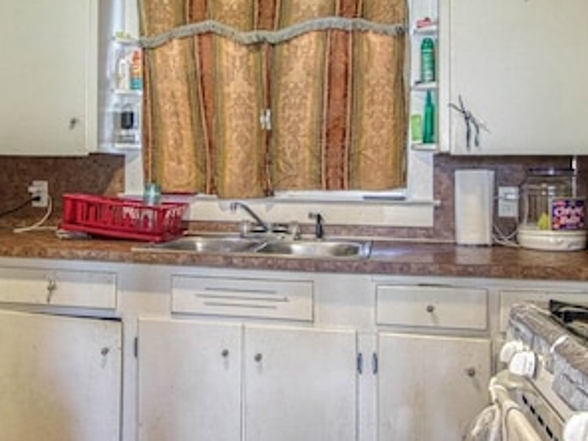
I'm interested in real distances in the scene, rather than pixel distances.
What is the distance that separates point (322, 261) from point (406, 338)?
1.20 feet

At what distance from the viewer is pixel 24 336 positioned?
7.93 ft

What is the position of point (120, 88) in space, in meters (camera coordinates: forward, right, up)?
(2.91, -0.81, 0.61)

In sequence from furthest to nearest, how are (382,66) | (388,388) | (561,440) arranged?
1. (382,66)
2. (388,388)
3. (561,440)

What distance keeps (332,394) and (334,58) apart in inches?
52.4

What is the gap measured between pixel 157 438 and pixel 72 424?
0.33 metres

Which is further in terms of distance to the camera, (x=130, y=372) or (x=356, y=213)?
(x=356, y=213)

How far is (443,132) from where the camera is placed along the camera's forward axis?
2.58 meters

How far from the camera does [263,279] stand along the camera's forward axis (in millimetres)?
2291

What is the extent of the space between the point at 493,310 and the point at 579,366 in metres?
1.03

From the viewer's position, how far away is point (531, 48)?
2.49m

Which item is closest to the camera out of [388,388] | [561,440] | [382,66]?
[561,440]

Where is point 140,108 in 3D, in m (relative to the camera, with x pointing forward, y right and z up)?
(2.92, -0.71, 0.52)

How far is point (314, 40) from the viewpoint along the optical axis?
8.90 ft

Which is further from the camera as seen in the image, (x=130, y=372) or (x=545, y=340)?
(x=130, y=372)

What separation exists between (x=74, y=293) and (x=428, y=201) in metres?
1.49

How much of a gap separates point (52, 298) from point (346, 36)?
1575mm

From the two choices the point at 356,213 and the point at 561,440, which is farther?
the point at 356,213

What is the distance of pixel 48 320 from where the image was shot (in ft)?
7.88

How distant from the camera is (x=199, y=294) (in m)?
2.33

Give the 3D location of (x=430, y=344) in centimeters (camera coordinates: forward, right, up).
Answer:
(223, 43, -39)

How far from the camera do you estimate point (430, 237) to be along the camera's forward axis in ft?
9.35

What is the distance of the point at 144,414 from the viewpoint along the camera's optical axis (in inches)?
94.2
